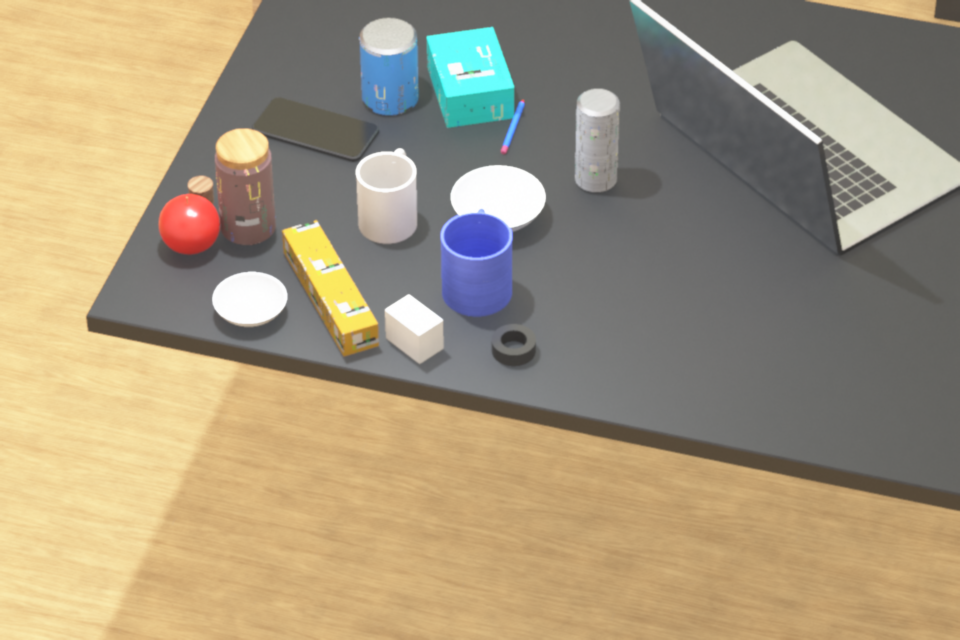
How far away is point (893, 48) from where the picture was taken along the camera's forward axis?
13.467ft

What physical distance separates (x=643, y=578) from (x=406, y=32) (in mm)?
918

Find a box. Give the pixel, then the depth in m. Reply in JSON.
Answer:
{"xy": [330, 288], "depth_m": 3.714}

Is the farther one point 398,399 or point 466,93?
point 398,399

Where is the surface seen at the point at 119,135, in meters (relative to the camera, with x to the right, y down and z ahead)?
(-0.600, -0.307, 5.098)

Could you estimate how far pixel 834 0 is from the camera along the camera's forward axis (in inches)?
210.74

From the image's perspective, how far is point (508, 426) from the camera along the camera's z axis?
15.115ft

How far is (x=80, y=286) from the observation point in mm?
4833

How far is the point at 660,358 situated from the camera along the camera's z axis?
3679 millimetres

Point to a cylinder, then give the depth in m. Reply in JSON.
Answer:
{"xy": [201, 188], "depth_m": 3.862}

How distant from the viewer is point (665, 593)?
4.366 meters

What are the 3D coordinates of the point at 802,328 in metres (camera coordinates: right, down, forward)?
(0.391, 0.010, 3.716)

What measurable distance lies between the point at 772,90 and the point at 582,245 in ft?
1.264

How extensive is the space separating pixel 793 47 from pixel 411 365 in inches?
30.45

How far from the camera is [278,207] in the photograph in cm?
387.9

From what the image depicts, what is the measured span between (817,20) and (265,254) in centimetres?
86.1

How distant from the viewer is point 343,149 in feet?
12.950

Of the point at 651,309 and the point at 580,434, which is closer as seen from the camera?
the point at 651,309

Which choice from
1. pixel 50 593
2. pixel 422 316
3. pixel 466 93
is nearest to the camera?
pixel 422 316
